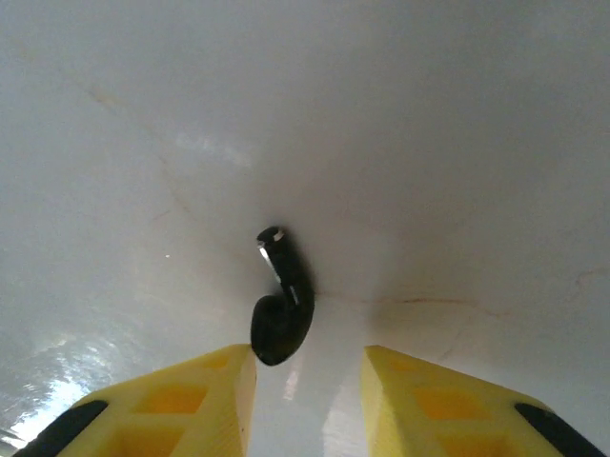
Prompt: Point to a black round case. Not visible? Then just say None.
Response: None

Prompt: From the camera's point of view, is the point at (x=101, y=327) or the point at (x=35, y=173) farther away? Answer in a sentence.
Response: The point at (x=101, y=327) sits farther back.

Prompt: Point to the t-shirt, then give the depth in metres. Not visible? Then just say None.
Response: None

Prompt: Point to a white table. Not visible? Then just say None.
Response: (x=457, y=143)

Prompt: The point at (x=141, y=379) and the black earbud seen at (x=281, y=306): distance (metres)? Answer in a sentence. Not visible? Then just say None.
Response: It's about 0.034 m.

